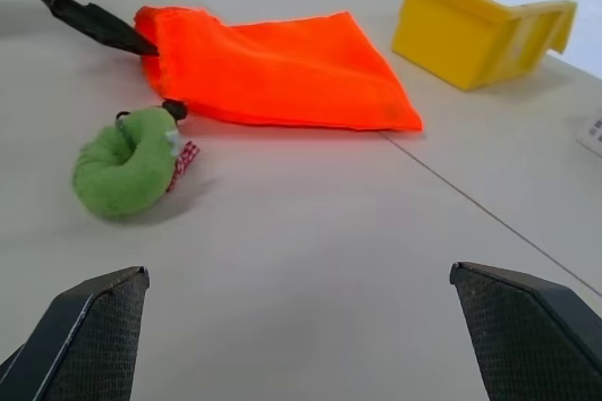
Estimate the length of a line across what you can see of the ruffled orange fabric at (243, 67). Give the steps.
Physical size ≈ 19.5 cm
Edge pixels: (142, 64), (393, 72)
Size in the image = sqrt((393 - 142)^2 + (72 - 64)^2) = 251 px
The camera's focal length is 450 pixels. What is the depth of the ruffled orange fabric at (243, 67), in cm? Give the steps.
Depth = focal length * physical size / size in the image = 450 * 19.5 / 251 = 35.0 cm
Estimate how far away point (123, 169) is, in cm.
22.2
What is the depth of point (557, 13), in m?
0.432
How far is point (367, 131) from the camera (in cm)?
34.0
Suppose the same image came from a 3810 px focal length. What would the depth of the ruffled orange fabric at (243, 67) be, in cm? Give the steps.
Depth = focal length * physical size / size in the image = 3810 * 19.5 / 251 = 296.0 cm
